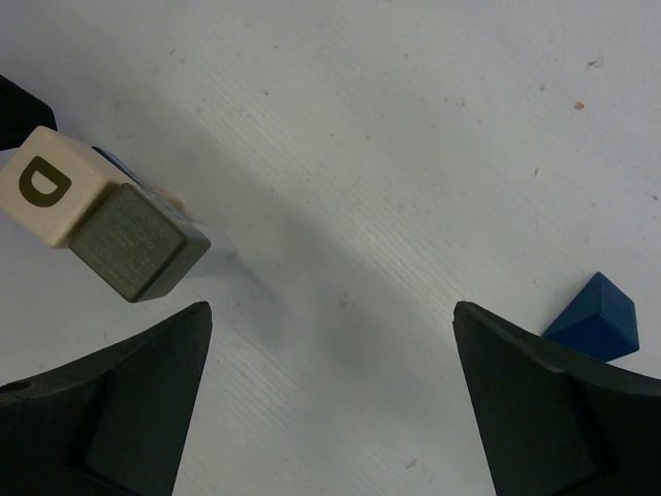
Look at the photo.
Q1. Would lifting the loose blue wedge block seen at column 594, row 315 straight up in the picture leave it on the right side of the image?
A1. yes

Q2. If the right side of the image is trimmed away right up to the gripper, is the olive-grey block seen at column 135, row 243 removed?
A2. no

Q3. A rope from the camera is just long enough to reach the olive-grey block seen at column 135, row 243. Would it reach the loose blue wedge block seen at column 594, row 315 too?
A3. no

Q4. Which side of the olive-grey block seen at column 135, row 243 do I put my fingers on to slide it farther from the gripper, left or right, in the camera view?
A4. right

